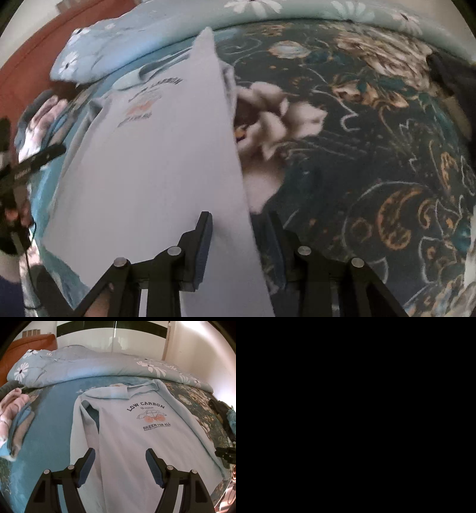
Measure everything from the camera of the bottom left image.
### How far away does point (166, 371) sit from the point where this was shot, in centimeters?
Close to 48.8cm.

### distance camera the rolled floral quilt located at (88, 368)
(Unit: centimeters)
Maybe 41.8cm.

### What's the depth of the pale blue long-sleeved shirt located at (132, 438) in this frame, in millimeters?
It's about 201mm away.

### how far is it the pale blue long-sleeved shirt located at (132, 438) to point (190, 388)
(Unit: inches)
27.3in or so.

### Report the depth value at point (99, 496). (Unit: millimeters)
Its depth is about 118mm.

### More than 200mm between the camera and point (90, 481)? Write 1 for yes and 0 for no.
0

